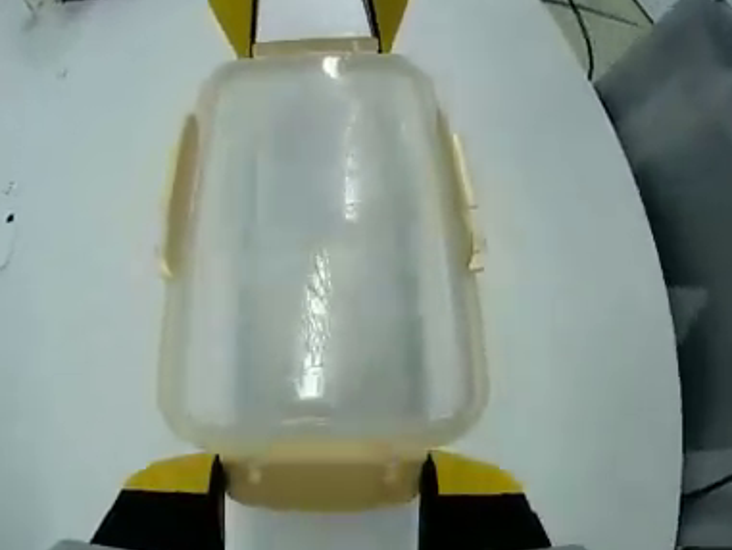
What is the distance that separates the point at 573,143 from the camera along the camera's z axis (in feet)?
1.020

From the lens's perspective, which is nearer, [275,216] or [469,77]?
[275,216]

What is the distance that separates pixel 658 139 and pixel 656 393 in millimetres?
241

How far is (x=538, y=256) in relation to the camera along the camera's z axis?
0.892ft

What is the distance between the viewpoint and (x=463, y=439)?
0.749 ft

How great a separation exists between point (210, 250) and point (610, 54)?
230.0cm

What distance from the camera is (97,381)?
0.231m

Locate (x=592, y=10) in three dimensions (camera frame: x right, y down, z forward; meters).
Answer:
(1.406, -1.543, 1.762)

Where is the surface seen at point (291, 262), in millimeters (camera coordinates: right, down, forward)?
(-27, -4, 146)

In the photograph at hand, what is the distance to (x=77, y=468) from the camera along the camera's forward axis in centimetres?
20.8

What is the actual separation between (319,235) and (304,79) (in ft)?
0.234

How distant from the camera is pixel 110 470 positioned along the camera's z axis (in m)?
0.210

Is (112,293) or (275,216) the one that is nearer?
(275,216)

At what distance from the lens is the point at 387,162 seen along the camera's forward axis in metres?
0.153

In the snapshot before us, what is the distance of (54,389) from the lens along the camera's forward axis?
227mm

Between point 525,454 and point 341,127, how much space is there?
0.216 metres

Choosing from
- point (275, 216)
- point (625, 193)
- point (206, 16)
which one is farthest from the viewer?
point (206, 16)

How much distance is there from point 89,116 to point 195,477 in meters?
0.393

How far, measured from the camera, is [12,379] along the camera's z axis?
225mm

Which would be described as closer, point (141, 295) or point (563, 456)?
point (563, 456)

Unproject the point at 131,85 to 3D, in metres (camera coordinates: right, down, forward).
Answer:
(-0.235, -0.195, 0.332)

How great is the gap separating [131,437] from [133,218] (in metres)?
0.165

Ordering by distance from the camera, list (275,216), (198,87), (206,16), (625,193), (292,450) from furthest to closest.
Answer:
(206,16) → (198,87) → (625,193) → (275,216) → (292,450)
